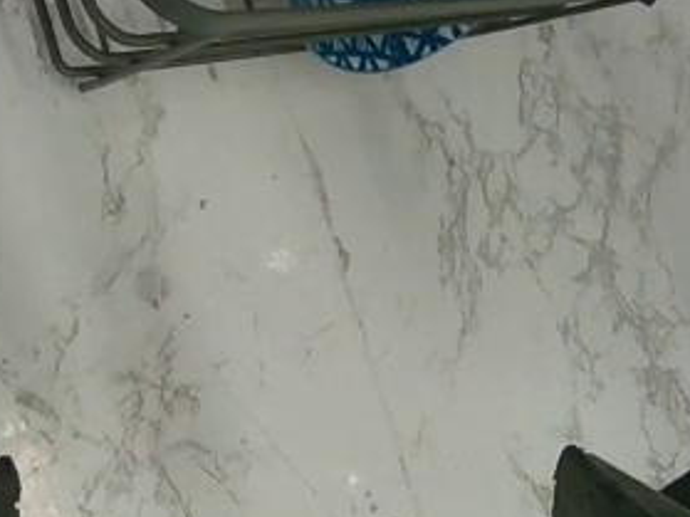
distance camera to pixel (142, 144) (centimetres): 34.6
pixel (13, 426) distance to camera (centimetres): 30.1
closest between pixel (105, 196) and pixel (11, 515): pixel (11, 515)
